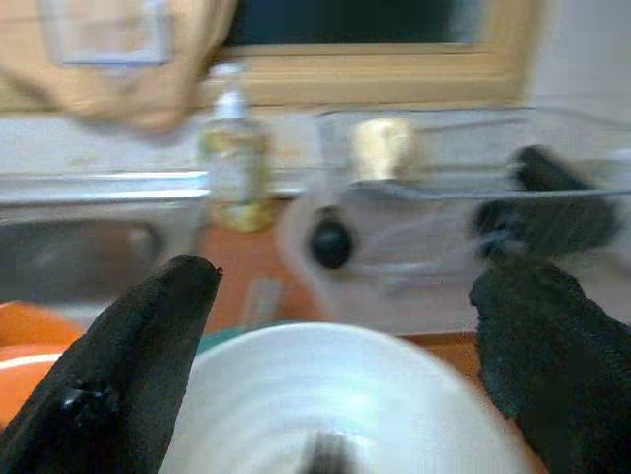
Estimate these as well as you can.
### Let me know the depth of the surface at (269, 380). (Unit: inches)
8.9 in

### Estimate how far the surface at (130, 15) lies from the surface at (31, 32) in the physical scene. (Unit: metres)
0.138 m

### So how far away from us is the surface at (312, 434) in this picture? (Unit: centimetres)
22.2 cm

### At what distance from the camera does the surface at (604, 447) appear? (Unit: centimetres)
6.1 cm

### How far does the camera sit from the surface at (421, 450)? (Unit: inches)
7.7 in

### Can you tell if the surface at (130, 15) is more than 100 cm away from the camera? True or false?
false

